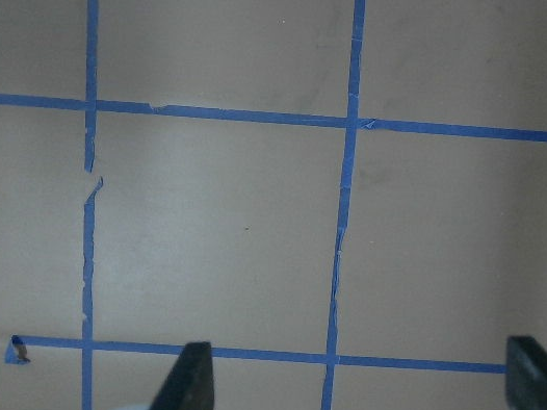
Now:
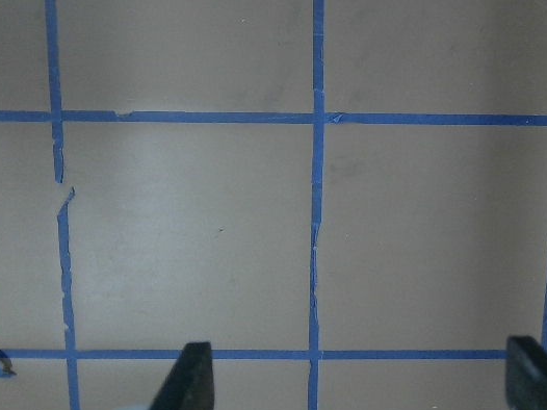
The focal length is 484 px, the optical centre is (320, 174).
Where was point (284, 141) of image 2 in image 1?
[315, 143]
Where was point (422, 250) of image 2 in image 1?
[446, 261]
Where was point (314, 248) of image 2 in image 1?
[338, 252]
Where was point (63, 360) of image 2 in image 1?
[79, 350]
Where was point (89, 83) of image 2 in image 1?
[126, 75]
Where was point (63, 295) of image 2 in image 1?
[84, 284]
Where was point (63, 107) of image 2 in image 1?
[98, 97]
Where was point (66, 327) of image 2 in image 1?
[84, 317]
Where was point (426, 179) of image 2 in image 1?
[455, 190]
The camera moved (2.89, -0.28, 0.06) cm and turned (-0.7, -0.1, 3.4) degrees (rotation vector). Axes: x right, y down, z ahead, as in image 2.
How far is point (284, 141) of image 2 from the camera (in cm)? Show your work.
Same point in image 1: (315, 143)
Lens distortion: small
Corrected for the turn = (315, 143) rotated by (0.7, 0.1, -3.4) degrees = (314, 137)
Disparity in x = 314 − 284 = 30 px
Pixels from centre = 314 − 320 = -6 px
Depth = (focal length × move right − pixels from centre × move ahead) / disparity = (484 × 2.89 − (-6) × 0.06) / 30 = (1398.76 − (-0.36)) / 30 = 1399.12 / 30 = 46.6 cm
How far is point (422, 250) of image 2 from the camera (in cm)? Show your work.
Same point in image 1: (446, 261)
Lens distortion: small
Corrected for the turn = (446, 261) rotated by (0.7, 0.1, -3.4) degrees = (451, 247)
Disparity in x = 451 − 422 = 29 px
Pixels from centre = 451 − 320 = 131 px
Depth = (focal length × move right − pixels from centre × move ahead) / disparity = (484 × 2.89 − 131 × 0.06) / 29 = (1398.76 − 7.86) / 29 = 1390.9 / 29 = 48.0 cm
